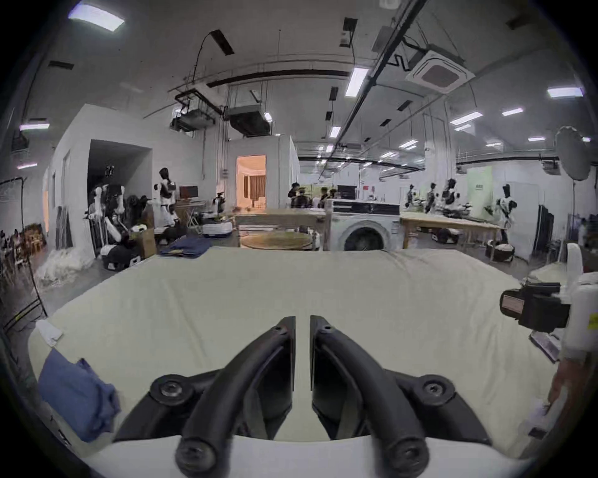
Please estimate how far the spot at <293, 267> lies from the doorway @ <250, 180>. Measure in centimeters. It comes to 655.9 centimeters.
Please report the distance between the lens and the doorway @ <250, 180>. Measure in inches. About 258.0 inches from the camera.
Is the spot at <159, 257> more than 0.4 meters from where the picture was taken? yep
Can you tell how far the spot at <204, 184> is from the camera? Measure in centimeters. Maybe 534.0 centimeters.
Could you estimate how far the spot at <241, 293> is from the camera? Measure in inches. It's roughly 20.4 inches from the lens.
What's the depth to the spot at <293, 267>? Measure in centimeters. Depth: 74.8 centimeters.
